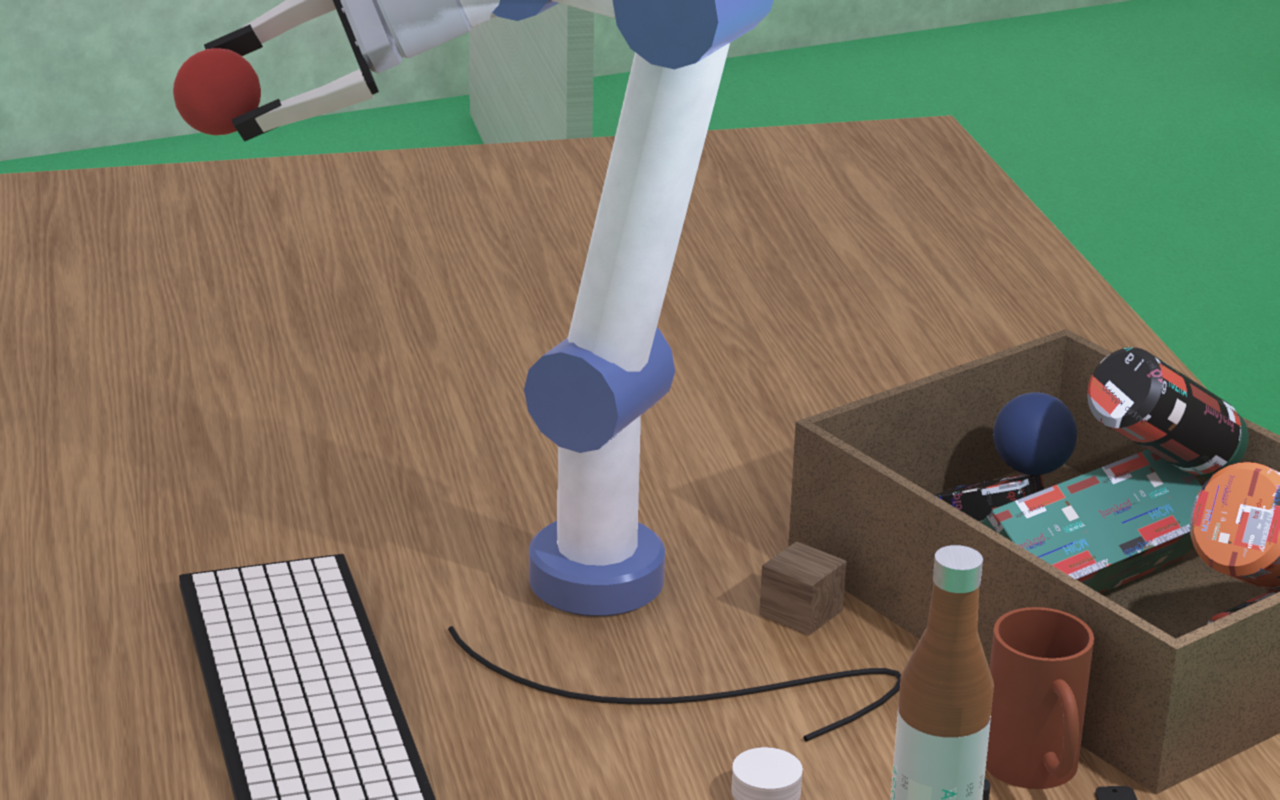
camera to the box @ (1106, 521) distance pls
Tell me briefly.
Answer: Maybe 1.95 m.
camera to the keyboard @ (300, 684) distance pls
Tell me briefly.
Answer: Maybe 1.84 m.
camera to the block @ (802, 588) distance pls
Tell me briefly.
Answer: Maybe 1.92 m.
